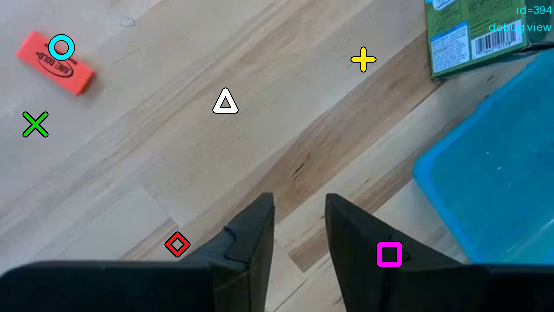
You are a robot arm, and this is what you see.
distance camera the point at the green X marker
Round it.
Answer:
About 19 cm
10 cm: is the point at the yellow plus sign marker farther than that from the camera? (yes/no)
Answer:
Yes
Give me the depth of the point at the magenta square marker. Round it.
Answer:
About 6 cm
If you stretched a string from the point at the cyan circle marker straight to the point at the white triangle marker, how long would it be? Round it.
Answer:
About 12 cm
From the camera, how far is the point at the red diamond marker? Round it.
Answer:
About 21 cm
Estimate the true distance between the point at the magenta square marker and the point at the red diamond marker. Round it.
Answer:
About 18 cm
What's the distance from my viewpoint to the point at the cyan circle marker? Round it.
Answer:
About 19 cm
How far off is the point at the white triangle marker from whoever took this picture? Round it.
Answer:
About 21 cm
